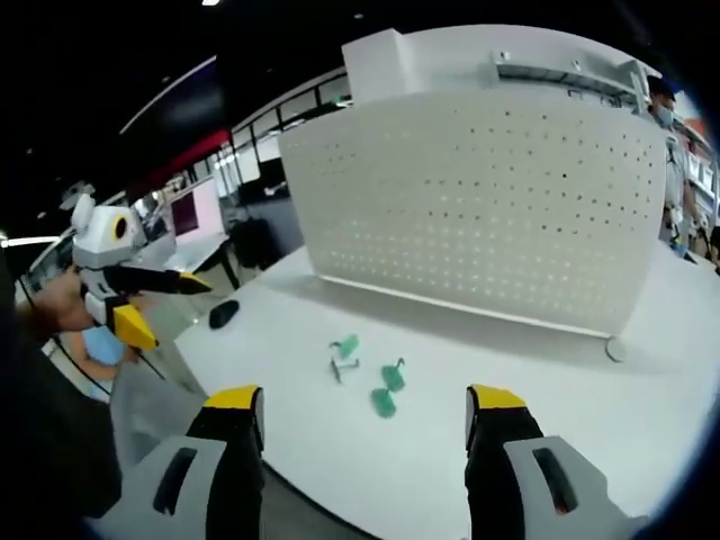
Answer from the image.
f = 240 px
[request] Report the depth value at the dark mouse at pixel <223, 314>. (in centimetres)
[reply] 50.2
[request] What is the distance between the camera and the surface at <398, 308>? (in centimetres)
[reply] 45.1
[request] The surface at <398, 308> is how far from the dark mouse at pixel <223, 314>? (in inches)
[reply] 16.2
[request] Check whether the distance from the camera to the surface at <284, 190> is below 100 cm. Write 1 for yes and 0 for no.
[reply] 0
